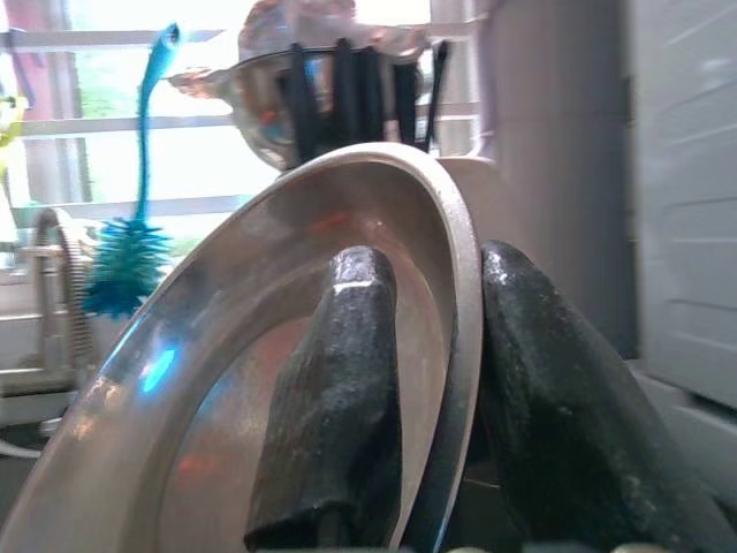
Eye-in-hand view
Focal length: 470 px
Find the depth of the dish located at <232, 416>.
0.193 m.

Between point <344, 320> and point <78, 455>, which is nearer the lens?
Point <344, 320>.

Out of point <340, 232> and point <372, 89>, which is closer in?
Point <340, 232>.

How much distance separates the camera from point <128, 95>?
0.589 m.

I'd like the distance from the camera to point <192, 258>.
0.219 m.

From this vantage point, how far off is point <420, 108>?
0.366 m.

